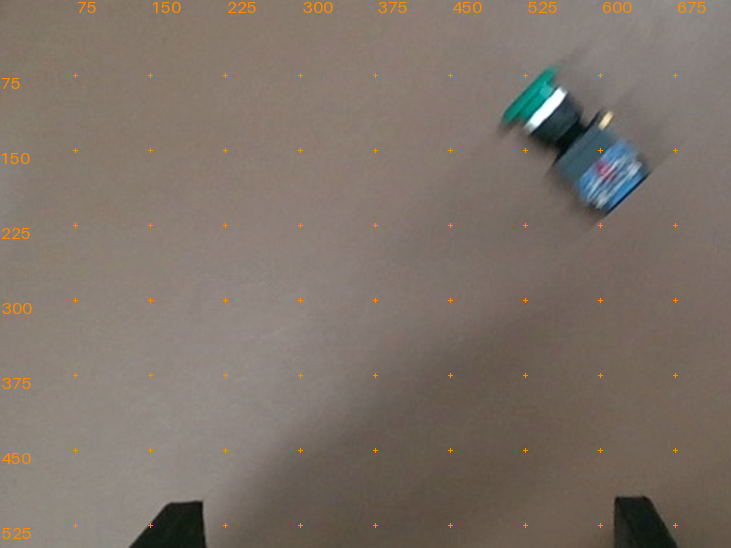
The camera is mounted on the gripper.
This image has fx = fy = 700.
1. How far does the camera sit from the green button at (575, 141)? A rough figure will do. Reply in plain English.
Close to 370mm.
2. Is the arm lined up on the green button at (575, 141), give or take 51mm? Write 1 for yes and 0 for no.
0
